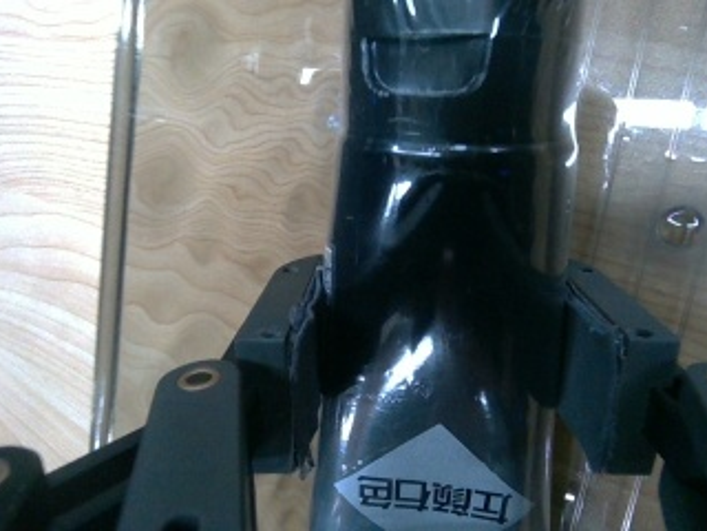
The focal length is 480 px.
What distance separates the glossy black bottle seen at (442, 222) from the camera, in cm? 7
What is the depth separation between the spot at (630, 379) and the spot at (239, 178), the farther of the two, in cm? 10
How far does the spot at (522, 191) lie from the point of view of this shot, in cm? 7
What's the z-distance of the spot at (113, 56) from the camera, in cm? 20
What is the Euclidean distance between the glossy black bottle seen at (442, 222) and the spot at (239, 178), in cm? 11
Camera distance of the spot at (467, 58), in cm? 7
